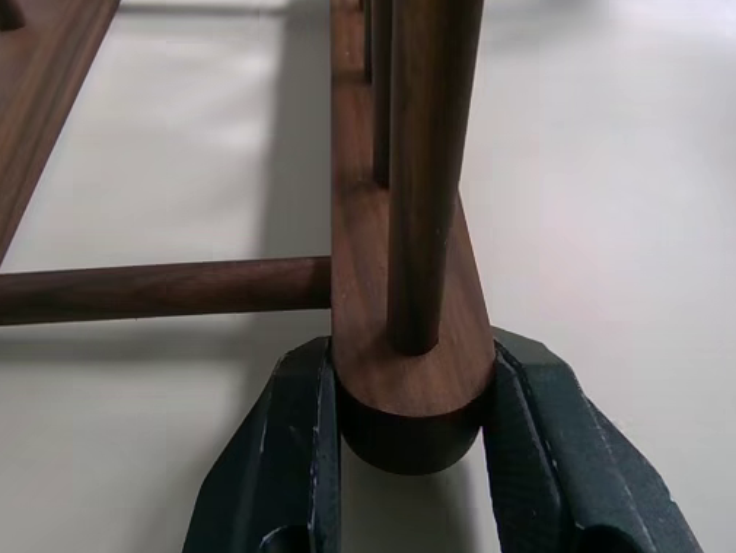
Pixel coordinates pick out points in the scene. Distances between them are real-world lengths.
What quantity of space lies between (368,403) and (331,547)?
0.020 meters

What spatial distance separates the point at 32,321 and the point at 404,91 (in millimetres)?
84

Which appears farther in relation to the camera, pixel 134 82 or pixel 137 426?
pixel 134 82

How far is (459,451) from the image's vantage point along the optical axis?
0.283 ft

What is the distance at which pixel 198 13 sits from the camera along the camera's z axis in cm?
22.0

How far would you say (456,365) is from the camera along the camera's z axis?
0.082 m

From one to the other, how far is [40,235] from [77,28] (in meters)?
0.078

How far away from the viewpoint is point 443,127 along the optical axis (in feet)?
0.205

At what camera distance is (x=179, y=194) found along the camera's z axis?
153 mm

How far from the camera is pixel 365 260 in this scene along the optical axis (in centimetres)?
9.8

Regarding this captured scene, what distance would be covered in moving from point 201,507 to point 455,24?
5.7cm

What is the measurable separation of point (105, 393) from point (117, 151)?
0.083m

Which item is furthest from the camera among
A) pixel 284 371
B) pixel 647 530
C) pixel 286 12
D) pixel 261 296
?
pixel 286 12

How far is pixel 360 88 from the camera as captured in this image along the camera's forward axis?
13.4cm

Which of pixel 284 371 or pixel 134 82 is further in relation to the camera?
pixel 134 82

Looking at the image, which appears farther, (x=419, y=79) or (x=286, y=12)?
(x=286, y=12)

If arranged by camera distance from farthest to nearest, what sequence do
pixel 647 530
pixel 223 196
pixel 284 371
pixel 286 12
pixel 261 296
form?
pixel 286 12 → pixel 223 196 → pixel 261 296 → pixel 284 371 → pixel 647 530

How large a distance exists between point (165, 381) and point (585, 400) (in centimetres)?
7.9

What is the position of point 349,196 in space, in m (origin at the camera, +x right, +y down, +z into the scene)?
(-0.004, -0.015, 0.110)

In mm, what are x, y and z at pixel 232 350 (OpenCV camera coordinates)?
(-28, 16, 119)

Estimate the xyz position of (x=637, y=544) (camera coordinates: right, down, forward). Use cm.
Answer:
(2.7, 2.7, 5.7)

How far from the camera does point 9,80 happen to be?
150 mm

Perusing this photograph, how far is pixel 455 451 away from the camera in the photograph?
0.086 metres
